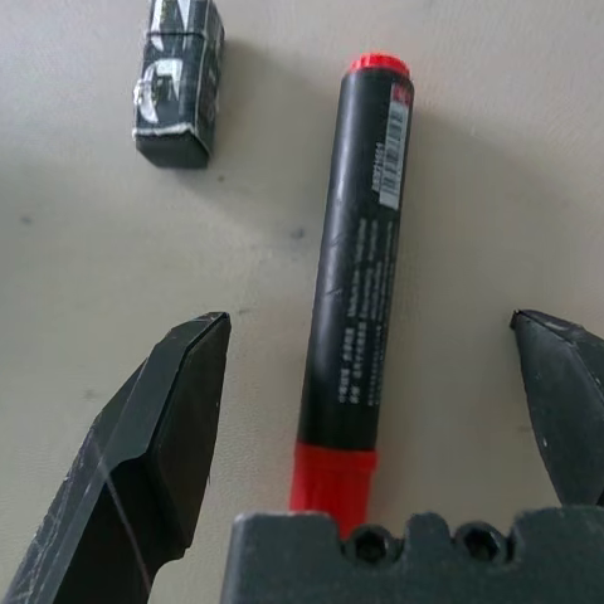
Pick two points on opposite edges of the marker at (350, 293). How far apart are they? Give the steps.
Physical size ≈ 1.7 cm
Endpoints: (314, 289), (392, 298)
Size in the image = √((392 - 314)² + (298 - 289)²) = 79 px
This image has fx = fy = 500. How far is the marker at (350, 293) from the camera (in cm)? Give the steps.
Depth = focal length · physical size / size in the image = 500 · 1.7 / 79 = 10.8 cm
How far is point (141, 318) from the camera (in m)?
0.118
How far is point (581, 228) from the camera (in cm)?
11.5
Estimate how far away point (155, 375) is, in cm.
8.6
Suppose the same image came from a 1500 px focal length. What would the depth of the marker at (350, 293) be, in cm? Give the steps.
Depth = focal length · physical size / size in the image = 1500 · 1.7 / 79 = 32.3 cm
